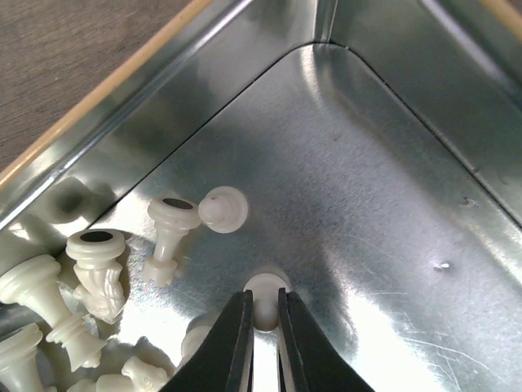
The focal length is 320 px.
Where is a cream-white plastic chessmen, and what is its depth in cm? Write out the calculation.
Pixel: (29, 285)
Edges: (19, 265), (79, 366)
Span in pixels = √((79 − 19)² + (366 − 265)²) = 117 px
Real span ≈ 3.8 cm
Distance = focal length × real span / span in pixels = 320 × 3.8 / 117 = 10.4 cm
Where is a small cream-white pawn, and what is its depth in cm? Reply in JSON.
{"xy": [223, 208], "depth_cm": 9.4}
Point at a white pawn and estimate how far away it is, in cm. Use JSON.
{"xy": [174, 216], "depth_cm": 9.8}
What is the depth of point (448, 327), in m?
0.104
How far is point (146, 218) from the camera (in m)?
0.115
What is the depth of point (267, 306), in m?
0.096
